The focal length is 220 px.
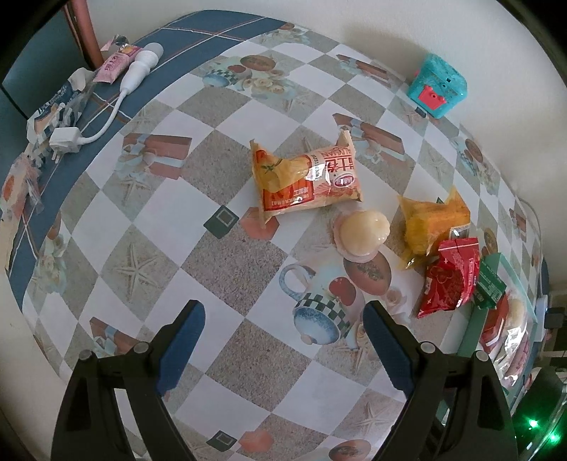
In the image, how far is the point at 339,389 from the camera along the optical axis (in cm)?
15.7

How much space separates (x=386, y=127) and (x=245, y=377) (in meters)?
0.310

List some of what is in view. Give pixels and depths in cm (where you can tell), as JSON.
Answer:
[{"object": "pale jelly cup", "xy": [361, 233], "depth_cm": 15.8}, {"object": "yellow packet", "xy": [434, 221], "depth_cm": 15.3}, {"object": "teal box", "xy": [437, 87]}, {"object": "red packet", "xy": [448, 278], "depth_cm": 16.3}, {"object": "orange packet", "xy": [306, 177], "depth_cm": 15.3}]

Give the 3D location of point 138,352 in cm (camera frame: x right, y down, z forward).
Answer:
(-5.6, 4.2, 6.3)

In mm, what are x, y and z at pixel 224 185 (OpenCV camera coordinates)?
(-51, -51, 182)

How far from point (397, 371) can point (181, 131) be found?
0.257m

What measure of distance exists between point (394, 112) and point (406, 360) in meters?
0.304

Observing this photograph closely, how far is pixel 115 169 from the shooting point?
6.72 inches

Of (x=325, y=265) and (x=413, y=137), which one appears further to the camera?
(x=413, y=137)

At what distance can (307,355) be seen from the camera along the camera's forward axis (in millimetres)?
162

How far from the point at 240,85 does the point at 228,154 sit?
11.0 cm

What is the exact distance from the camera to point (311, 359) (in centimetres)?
16.1

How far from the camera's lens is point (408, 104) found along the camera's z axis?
9.72 inches

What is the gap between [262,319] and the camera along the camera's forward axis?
0.537 feet

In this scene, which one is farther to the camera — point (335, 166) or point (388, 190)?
point (388, 190)

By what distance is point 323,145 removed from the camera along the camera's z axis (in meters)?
0.203

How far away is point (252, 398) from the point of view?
148 mm
